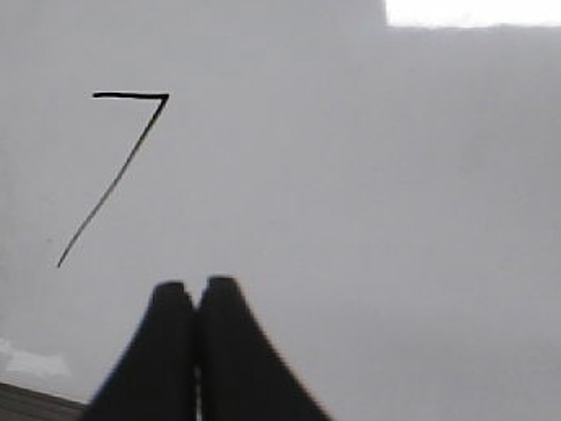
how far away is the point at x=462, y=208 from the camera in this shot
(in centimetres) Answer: The point at x=462, y=208 sits about 33.9 centimetres away.
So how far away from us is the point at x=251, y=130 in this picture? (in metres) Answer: 0.373 metres from the camera.
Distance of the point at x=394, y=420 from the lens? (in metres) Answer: Close to 0.328 metres.
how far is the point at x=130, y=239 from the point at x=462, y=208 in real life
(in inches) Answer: roughly 5.9 inches
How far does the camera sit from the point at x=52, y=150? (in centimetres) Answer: Estimated at 40.2 centimetres.
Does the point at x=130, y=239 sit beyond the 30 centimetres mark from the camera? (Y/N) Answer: Y
